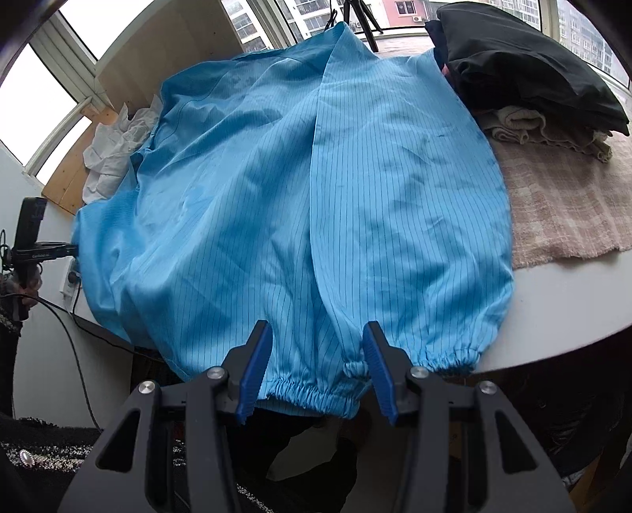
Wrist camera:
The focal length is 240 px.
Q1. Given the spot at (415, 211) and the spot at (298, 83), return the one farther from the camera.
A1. The spot at (298, 83).

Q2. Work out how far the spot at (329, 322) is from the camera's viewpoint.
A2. About 16 centimeters.

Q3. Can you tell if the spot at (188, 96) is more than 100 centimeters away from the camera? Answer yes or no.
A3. No.

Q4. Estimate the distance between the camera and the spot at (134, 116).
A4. About 53 centimeters.

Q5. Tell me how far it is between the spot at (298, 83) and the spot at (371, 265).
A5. About 43 centimeters.

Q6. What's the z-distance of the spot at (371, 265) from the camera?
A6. About 17 centimeters.

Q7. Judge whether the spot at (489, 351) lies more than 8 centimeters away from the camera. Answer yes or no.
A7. Yes.

